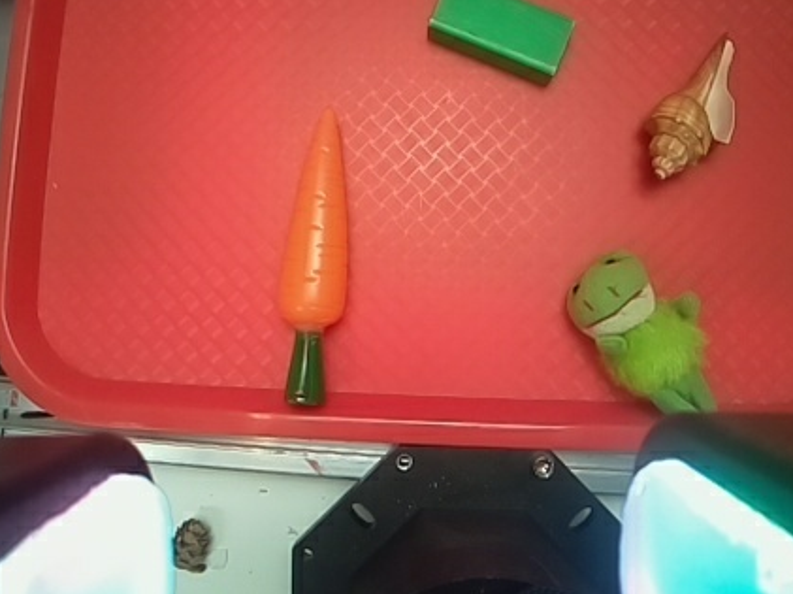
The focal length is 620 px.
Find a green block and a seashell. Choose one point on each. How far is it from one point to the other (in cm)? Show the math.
Green block: pixel (501, 25), depth ≈ 28.1 cm
Seashell: pixel (692, 117), depth ≈ 25.8 cm
Difference in the image plane ≈ 8.9 cm
Depth difference = 28.1 − 25.8 = 2.3 cm
Straight-line distance = √(difference in the image plane² + depth difference²) = √(8.9² + 2.3²) = 9.2 cm
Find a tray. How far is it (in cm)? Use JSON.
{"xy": [72, 165], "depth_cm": 30.1}
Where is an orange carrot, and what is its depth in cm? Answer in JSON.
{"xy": [317, 249], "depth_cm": 27.4}
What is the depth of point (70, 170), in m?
0.301
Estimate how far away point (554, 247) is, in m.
0.284
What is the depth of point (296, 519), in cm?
28.5
